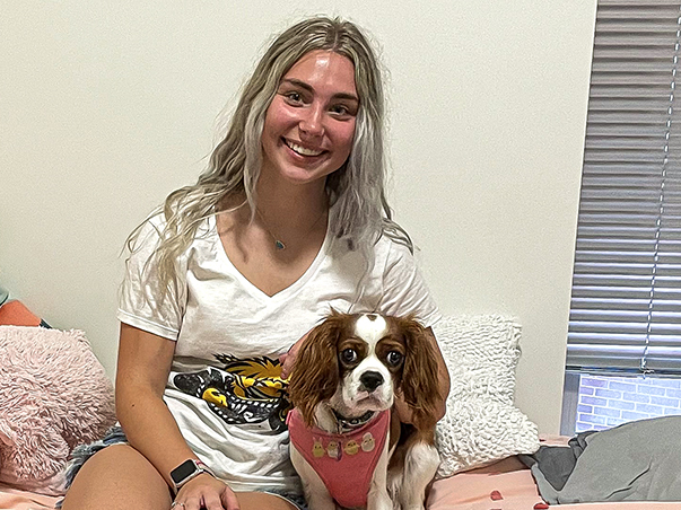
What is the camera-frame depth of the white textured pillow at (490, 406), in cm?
198.2
